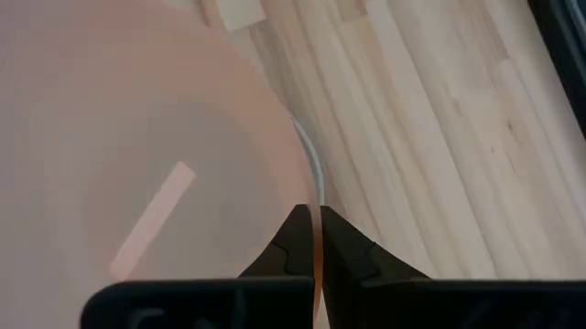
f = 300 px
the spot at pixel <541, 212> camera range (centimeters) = 30.6
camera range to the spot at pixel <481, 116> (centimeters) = 31.0
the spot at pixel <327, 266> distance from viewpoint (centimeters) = 8.6
